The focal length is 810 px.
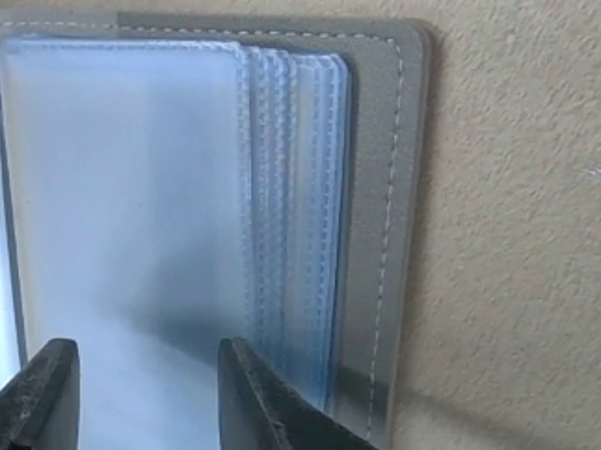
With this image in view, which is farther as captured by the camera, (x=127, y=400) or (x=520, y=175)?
(x=127, y=400)

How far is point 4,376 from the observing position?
0.586 feet

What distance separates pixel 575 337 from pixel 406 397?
0.105ft

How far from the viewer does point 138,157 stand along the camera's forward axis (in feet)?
0.483

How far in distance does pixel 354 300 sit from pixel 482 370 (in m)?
0.025

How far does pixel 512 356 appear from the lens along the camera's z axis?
146 millimetres

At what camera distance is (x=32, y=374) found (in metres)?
0.115

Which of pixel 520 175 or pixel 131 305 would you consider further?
pixel 131 305

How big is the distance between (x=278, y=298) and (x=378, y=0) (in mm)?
54

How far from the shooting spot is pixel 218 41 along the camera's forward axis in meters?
0.144

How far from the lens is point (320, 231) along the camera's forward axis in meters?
0.145

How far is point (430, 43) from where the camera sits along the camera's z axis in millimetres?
136

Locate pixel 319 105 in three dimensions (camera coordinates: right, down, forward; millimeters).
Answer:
(2, -20, 137)

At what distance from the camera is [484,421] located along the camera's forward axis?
15.1cm

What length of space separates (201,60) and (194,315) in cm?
4.8

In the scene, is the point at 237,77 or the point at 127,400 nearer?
the point at 237,77

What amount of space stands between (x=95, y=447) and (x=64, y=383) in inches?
2.40

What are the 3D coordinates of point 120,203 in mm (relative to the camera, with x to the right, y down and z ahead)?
(-35, -4, 152)

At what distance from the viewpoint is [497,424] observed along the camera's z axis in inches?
5.92

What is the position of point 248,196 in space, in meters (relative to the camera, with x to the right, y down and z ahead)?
(-0.010, -0.005, 0.143)

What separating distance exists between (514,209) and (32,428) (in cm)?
8.5
